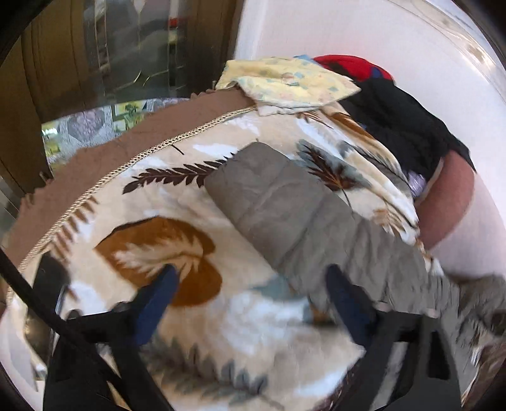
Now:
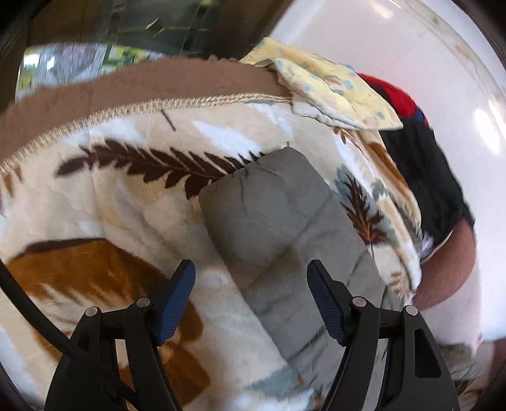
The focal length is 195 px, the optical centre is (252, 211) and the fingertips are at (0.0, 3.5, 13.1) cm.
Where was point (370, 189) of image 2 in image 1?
[336, 150]
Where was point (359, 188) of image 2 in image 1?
[317, 152]
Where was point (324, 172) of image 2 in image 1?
[286, 149]
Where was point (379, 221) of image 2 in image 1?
[343, 171]
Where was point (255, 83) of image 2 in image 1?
[226, 105]
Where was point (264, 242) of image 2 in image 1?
[243, 197]
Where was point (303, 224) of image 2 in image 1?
[267, 183]
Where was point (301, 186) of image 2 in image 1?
[263, 163]
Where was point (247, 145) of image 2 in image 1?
[229, 149]
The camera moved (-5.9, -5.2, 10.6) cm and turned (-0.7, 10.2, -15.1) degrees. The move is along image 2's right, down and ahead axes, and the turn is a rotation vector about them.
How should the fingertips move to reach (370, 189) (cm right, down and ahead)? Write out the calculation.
Same point in image 1: (336, 150)
Lens distortion: too large to triangulate
Depth ≈ 25.3 cm
Right of the camera ≈ 17.9 cm
Down from the camera ≈ -3.4 cm
From the fingertips = (right, down, depth) − fingertips = (17.9, -3.4, 25.3) − (0.0, 3.5, 13.1) = (17.9, -6.9, 12.2) cm
If I closed now, would that point be between the fingertips? no
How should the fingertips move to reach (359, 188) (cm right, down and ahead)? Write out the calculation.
Same point in image 1: (317, 152)
Lens distortion: significant, but it mostly cancels in the depth
With the camera's turn undone = (317, 152) rotated by (0.7, -10.2, 15.1) degrees = (293, 166)
Shift in x = 293 − 359 = -66 px
Pixels from centre = 293 − 252 = 41 px
Depth = (focal length × move right − pixels from centre × move ahead) / shift = (195 × (-5.9) − 41 × 10.6) / (-66) = (-1150.5 − 434.6) / (-66) = -1585.1 / (-66) = 24.0 cm
Right of the camera ≈ 14.9 cm
Down from the camera ≈ -3.2 cm
From the fingertips = (right, down, depth) − fingertips = (14.9, -3.2, 24.0) − (0.0, 3.5, 13.1) = (14.9, -6.7, 10.9) cm
If I closed now, would that point be between the fingertips? no
